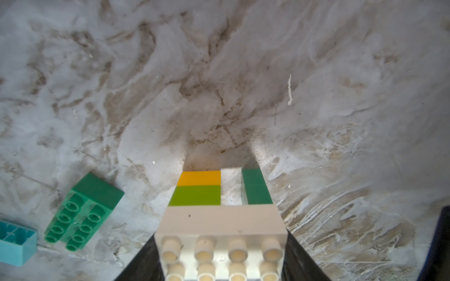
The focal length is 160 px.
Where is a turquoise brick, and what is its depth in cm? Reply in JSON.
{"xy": [92, 198], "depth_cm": 11.7}
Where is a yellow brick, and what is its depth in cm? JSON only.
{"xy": [208, 178], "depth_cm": 11.7}
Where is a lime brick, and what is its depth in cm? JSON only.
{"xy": [199, 195], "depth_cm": 10.1}
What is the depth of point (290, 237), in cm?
8.2
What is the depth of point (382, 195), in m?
0.144
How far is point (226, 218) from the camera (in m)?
0.081
